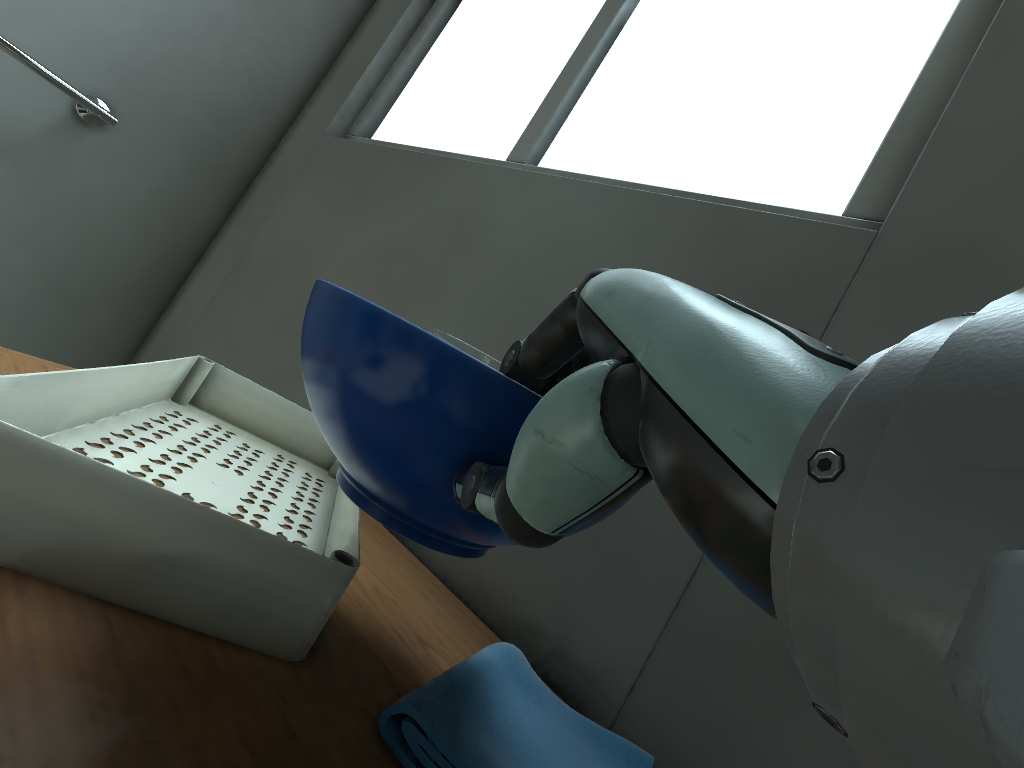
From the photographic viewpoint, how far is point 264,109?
0.98 m

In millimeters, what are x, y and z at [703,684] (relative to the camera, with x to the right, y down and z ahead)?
(151, 236, 352)

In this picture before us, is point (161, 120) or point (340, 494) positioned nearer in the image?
point (340, 494)

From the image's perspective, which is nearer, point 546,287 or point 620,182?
point 546,287

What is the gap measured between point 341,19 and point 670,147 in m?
0.89

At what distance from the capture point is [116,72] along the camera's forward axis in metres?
0.80

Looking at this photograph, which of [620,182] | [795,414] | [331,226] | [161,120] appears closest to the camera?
[795,414]

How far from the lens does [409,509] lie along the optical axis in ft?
0.68

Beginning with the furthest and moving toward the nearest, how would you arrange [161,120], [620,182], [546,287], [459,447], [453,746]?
[161,120], [620,182], [546,287], [453,746], [459,447]

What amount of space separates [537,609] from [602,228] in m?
0.43

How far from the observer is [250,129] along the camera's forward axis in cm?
98.0

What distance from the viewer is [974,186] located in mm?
387

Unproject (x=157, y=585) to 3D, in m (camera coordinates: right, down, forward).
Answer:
(-0.179, 0.102, 0.226)

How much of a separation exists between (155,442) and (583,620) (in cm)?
41.3

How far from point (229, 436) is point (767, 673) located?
0.56 meters

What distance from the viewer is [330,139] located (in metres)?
0.93

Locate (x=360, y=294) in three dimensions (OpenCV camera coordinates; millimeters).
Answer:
(-240, -142, 709)

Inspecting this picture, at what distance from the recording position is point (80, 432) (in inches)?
13.51

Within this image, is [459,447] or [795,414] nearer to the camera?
[795,414]

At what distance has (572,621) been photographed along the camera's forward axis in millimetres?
409

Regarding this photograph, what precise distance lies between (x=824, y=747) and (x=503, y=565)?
0.28 meters

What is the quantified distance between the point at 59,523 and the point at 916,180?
66.5cm

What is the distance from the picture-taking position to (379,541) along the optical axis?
1.550ft
